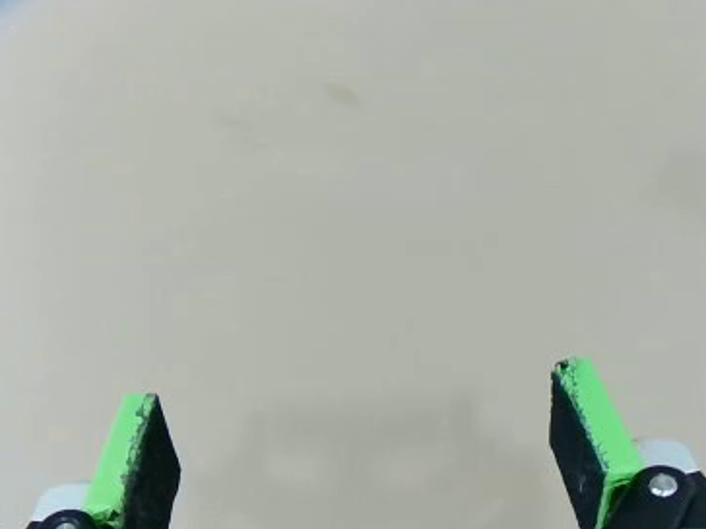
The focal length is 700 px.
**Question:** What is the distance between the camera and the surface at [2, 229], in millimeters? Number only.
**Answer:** 414

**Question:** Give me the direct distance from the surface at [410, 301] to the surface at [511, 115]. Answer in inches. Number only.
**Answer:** 4.3

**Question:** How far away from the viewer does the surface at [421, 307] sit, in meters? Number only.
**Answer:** 0.345

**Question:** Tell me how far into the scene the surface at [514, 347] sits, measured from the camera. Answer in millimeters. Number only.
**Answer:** 331

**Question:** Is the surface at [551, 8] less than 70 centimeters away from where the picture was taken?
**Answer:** Yes

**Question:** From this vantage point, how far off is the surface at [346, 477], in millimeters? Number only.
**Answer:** 340

